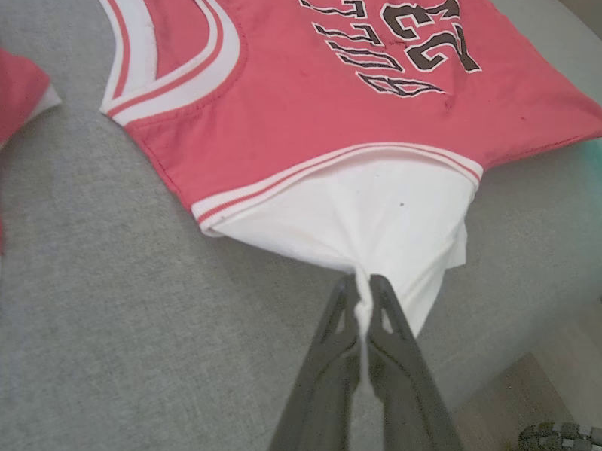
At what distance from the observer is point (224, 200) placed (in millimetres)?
172

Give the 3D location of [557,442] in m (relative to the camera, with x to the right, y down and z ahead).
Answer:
(0.338, 0.288, 0.414)

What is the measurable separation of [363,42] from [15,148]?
234mm

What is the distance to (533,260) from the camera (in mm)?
261

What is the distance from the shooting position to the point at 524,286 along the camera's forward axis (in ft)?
0.826

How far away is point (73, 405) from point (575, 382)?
809 mm

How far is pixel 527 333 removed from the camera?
10.00 inches

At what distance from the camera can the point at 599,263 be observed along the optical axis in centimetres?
30.1

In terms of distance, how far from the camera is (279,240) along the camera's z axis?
14.1 cm

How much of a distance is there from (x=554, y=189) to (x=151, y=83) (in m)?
0.315

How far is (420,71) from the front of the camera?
29.0 cm

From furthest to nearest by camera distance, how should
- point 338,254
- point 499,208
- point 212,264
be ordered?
point 499,208 > point 212,264 > point 338,254

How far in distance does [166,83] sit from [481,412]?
2.034 ft

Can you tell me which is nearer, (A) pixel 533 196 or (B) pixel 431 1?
(A) pixel 533 196

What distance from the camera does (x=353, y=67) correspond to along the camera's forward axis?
270 mm

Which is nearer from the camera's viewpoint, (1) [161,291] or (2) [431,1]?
(1) [161,291]

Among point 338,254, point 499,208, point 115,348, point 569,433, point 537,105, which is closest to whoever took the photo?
point 338,254

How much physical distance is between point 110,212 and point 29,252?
1.33 inches

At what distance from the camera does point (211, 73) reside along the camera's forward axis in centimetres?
22.9

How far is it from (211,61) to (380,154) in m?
0.121

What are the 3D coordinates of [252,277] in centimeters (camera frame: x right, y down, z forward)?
(-2.3, 2.6, 18.5)

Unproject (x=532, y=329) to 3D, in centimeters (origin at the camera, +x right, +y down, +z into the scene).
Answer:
(18.0, 8.1, 25.7)

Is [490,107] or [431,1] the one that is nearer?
[490,107]
